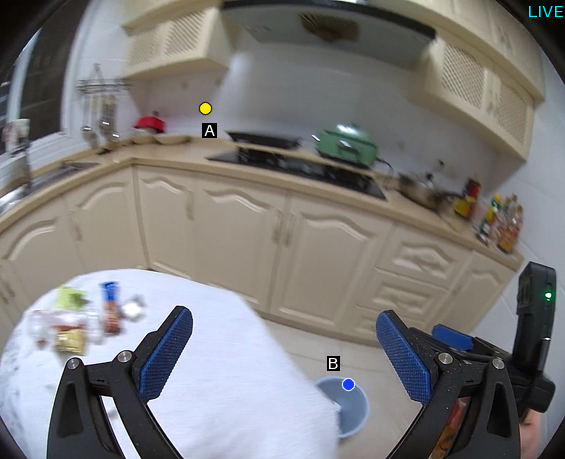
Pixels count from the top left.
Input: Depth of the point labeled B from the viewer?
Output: 73.1 centimeters
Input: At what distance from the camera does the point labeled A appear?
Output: 138.3 centimeters
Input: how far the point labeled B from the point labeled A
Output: 184.8 centimeters
